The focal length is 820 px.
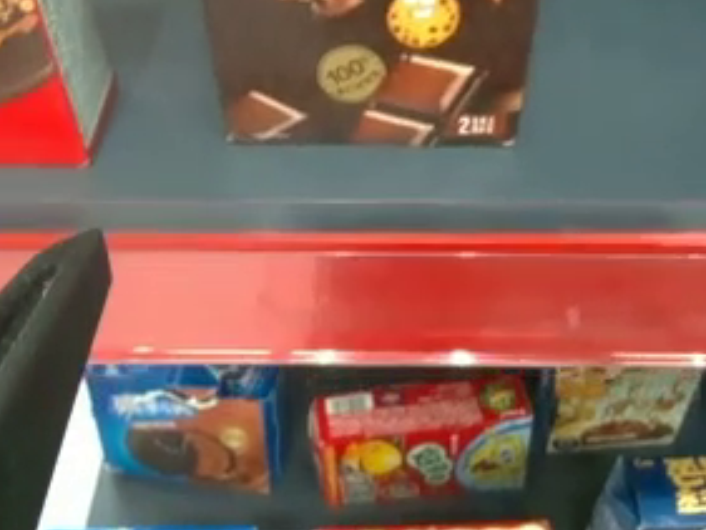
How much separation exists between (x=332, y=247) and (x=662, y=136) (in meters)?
0.094

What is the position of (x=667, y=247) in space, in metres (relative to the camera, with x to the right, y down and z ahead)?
(0.077, -0.004, 0.201)

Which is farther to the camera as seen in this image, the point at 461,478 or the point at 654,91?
the point at 461,478

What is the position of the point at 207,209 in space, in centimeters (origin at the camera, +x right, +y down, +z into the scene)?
(-3.6, -1.3, 20.7)

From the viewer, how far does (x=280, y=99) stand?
213 mm

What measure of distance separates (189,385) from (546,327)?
0.302 m

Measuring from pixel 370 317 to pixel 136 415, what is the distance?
31.7 cm

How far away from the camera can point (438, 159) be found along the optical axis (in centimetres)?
21.7

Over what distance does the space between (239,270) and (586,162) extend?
0.306 ft

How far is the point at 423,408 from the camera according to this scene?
46.9 cm

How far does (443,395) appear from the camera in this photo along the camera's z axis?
18.66 inches

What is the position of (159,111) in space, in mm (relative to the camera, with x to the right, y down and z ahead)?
(-54, -43, 234)

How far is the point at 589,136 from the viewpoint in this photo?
22.2cm

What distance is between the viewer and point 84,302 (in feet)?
0.378

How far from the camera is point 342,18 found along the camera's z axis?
196 millimetres

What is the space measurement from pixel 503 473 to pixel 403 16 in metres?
0.367

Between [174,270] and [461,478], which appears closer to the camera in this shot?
[174,270]

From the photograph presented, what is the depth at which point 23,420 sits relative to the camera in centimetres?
9.5

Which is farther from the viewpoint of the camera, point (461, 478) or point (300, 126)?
point (461, 478)

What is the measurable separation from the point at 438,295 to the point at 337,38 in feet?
0.217

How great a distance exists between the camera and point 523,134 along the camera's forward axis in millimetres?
223
